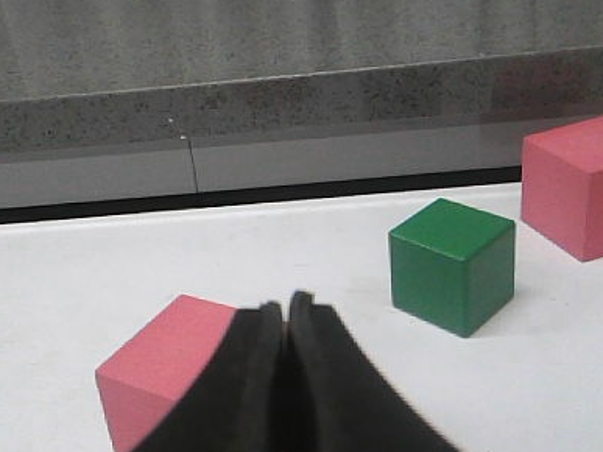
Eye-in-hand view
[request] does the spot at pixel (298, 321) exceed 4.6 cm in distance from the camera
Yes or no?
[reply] yes
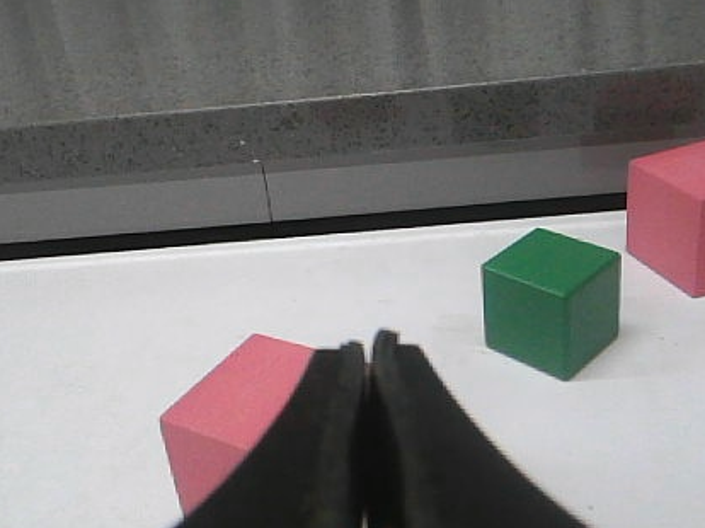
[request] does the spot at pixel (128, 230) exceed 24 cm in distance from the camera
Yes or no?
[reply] yes
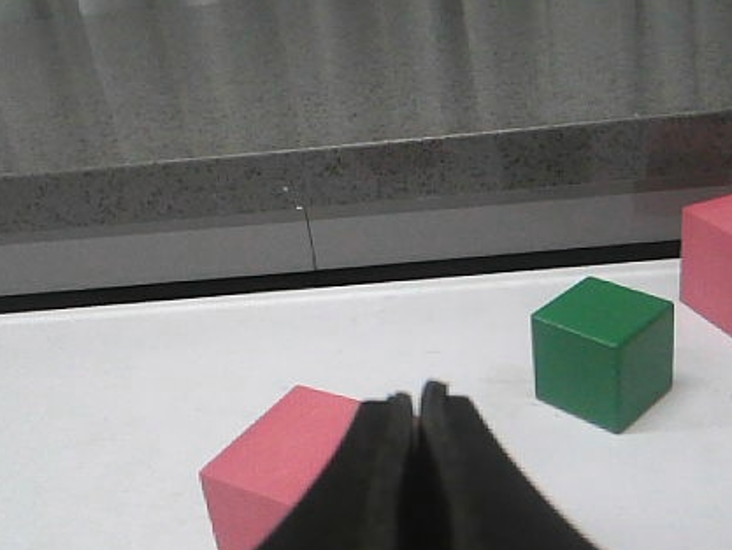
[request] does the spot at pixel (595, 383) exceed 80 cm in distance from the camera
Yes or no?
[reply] no
